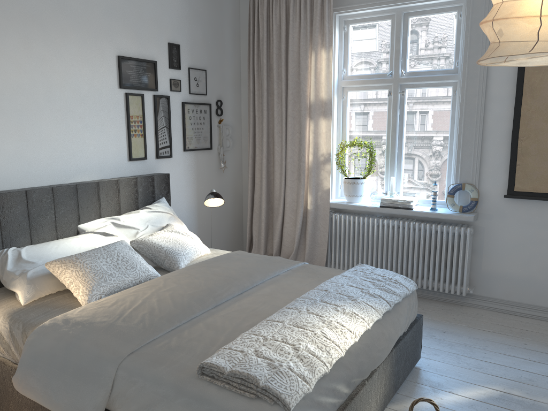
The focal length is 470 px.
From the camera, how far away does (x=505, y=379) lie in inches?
106

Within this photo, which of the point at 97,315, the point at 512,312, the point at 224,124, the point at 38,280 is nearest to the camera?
the point at 97,315

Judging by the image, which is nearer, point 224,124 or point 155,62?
point 155,62

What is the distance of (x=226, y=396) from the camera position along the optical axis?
1.59 m

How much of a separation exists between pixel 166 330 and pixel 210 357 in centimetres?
39

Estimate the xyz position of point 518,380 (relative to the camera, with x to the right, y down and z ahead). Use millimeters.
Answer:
(1382, 937, 2678)

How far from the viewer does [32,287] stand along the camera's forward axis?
2426 mm

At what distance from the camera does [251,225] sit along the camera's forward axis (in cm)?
454

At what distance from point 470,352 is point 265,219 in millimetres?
2075

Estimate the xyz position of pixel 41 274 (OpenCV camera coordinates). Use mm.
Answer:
(-1229, 317, 2508)

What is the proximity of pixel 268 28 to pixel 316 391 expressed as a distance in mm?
3398

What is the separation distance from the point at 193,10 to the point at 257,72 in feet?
2.42

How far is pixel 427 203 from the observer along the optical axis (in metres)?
3.97

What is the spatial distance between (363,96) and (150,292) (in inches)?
106

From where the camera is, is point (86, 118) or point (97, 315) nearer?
point (97, 315)

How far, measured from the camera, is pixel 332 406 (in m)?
1.76

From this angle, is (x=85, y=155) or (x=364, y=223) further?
(x=364, y=223)

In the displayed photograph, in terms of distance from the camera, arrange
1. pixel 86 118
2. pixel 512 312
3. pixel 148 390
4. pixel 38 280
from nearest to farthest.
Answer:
1. pixel 148 390
2. pixel 38 280
3. pixel 86 118
4. pixel 512 312

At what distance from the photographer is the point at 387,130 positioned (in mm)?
4058

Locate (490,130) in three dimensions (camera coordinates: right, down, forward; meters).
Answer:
(1.61, -0.62, 3.54)

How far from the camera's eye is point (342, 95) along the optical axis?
4.22m

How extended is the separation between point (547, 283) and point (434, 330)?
0.95 m

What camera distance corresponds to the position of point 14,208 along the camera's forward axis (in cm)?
274
